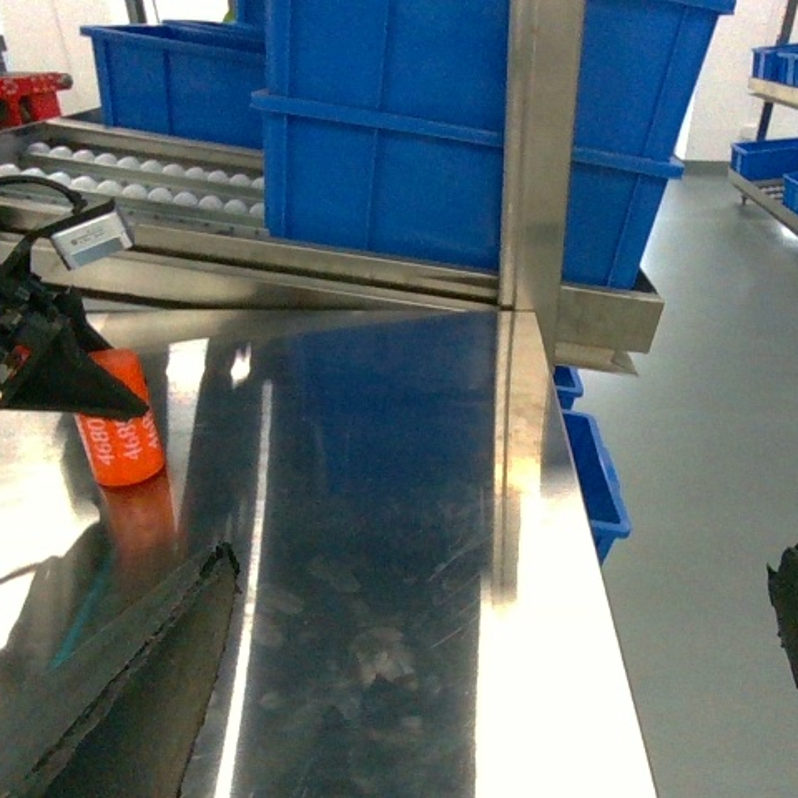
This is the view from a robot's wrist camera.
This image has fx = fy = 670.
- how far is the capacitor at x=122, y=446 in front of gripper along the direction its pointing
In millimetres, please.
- Approximately 283 millimetres.
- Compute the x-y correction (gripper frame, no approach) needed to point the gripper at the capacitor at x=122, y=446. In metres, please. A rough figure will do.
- To line the gripper up with the capacitor at x=122, y=446 in its own frame, it should move 0.22 metres to the left and 0.17 metres down.
